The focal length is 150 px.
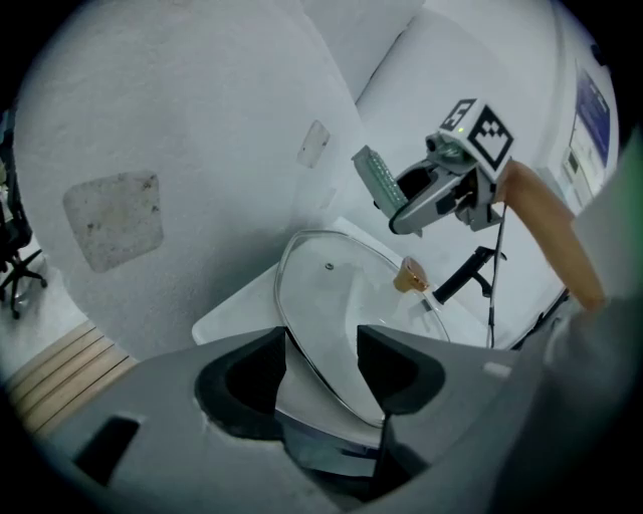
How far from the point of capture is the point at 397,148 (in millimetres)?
329

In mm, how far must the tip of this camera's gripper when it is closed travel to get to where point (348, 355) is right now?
50

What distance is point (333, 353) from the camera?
0.119 meters

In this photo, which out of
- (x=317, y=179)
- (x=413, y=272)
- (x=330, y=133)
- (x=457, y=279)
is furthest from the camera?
(x=457, y=279)

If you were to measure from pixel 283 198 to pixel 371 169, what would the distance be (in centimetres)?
11.6

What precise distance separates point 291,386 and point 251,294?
7.9cm

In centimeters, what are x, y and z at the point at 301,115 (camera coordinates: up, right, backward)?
(14.3, -2.1, -12.3)

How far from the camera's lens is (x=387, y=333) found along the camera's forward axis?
7.5 centimetres

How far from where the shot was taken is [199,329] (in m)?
0.080

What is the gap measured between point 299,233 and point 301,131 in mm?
134

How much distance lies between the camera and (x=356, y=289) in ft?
0.686

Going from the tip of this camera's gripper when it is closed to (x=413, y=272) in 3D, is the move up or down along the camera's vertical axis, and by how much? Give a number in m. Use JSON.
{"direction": "up", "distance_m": 0.034}

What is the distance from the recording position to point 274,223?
212 mm

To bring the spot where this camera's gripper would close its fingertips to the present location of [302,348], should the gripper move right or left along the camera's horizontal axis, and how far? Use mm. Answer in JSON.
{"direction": "left", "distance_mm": 24}

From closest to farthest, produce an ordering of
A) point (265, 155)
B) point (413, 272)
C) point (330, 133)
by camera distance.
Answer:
point (265, 155) < point (413, 272) < point (330, 133)

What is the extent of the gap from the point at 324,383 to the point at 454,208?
21.3 centimetres

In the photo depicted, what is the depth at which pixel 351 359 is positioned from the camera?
0.415 feet

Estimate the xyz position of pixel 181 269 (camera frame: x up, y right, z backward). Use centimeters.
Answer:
(-1.3, -12.4, -10.6)

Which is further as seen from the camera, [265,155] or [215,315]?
[265,155]

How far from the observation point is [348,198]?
42.8 centimetres

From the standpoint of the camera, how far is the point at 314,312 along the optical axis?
14.5 cm

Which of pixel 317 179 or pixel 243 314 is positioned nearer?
pixel 243 314

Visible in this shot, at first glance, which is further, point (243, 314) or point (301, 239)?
point (301, 239)

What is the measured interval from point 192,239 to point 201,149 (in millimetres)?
72

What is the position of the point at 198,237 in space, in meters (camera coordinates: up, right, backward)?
(0.015, -0.106, -0.109)

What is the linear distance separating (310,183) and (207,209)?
0.171 meters

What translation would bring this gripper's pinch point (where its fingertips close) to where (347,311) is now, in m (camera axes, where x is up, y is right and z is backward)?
(-0.013, 0.021, -0.059)
